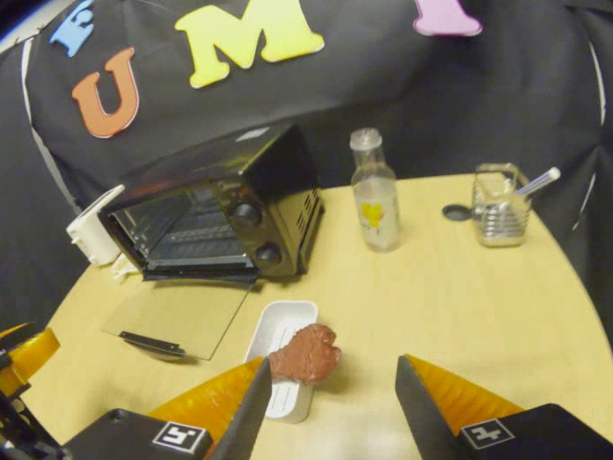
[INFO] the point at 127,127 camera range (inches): 28.2
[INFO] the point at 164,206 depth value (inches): 20.9
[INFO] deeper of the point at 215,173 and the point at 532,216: point at 532,216
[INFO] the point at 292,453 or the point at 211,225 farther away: point at 211,225
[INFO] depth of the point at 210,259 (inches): 17.8
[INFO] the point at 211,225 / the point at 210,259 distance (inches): 4.7
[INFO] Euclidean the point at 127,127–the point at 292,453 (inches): 38.9
